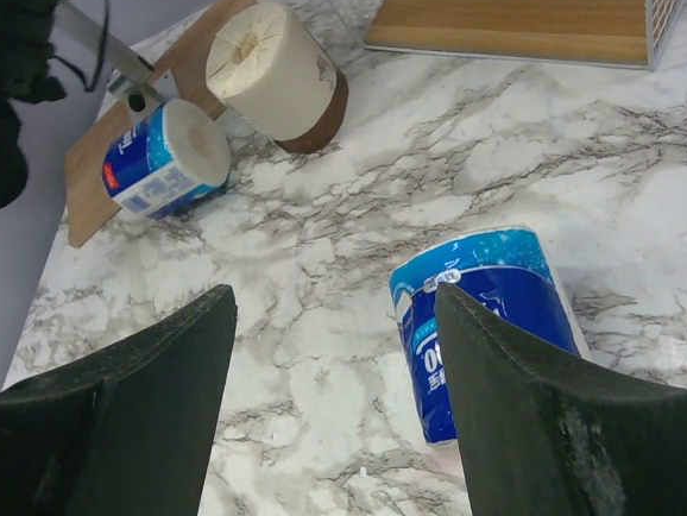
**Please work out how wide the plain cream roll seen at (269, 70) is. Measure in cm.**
Maybe 10.5 cm.

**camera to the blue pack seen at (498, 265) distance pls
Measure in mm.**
About 265 mm.

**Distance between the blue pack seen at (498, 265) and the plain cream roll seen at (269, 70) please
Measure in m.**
About 0.283 m, straight-line.

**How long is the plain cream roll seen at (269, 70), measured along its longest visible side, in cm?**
It's 15.8 cm long.

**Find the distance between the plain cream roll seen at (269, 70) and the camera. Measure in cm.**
Maybe 42.8 cm.

